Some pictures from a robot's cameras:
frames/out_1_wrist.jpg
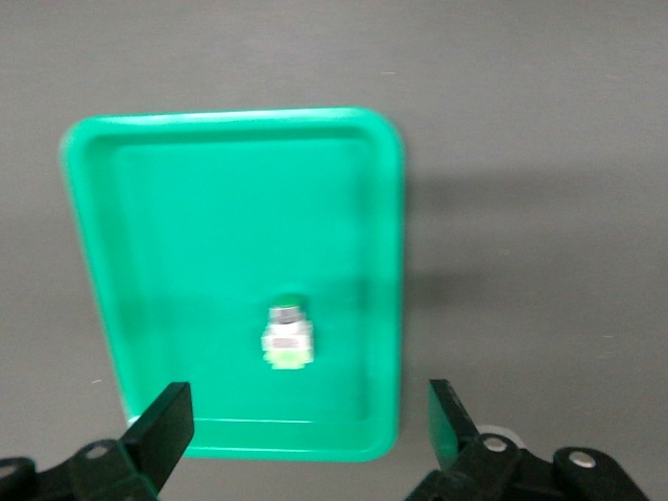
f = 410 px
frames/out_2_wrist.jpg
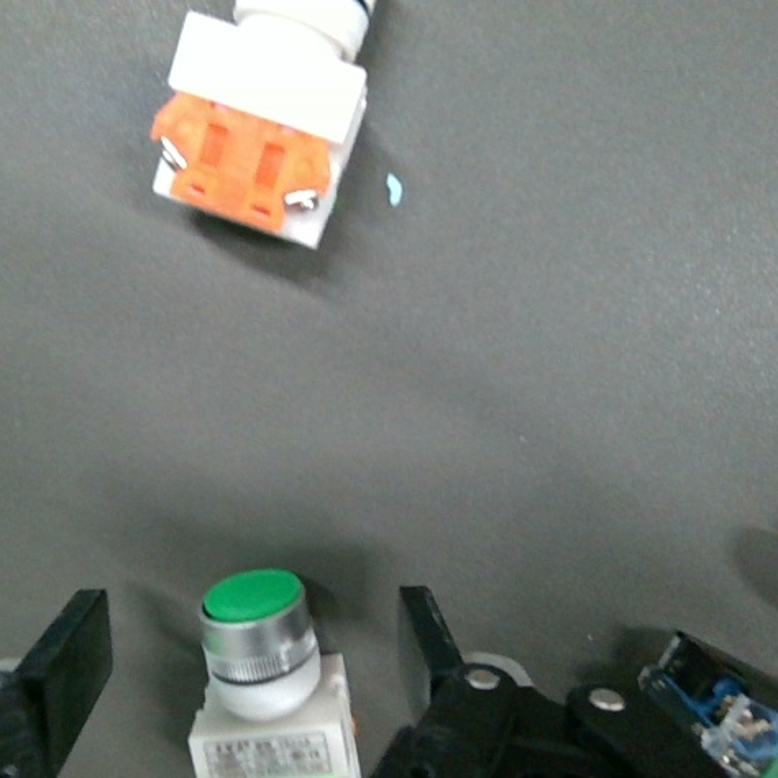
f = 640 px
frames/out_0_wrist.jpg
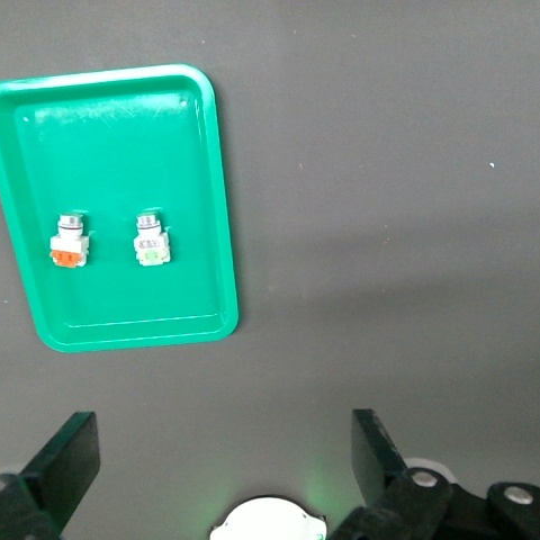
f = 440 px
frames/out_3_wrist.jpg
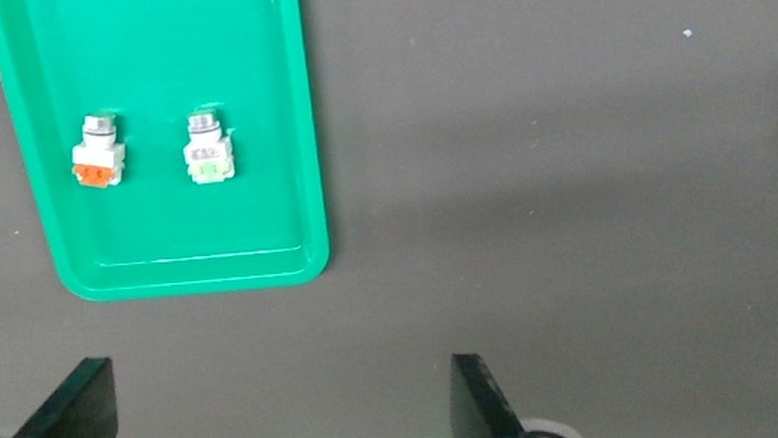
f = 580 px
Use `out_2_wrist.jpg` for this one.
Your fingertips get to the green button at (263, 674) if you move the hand 0.1 in to the right, 0.0 in down and 0.6 in back.
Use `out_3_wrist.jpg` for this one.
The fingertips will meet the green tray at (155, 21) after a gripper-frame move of 5.3 in to the left, 6.6 in up and 14.0 in forward.
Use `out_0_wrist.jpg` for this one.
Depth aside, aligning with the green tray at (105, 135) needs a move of 6.6 in to the left and 7.7 in up.
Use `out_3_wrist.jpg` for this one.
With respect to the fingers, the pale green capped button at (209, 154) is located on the left.
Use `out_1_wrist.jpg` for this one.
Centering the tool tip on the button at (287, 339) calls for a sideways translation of 1.3 in to the left.
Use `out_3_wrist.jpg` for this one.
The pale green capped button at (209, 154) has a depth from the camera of 20.0 in.
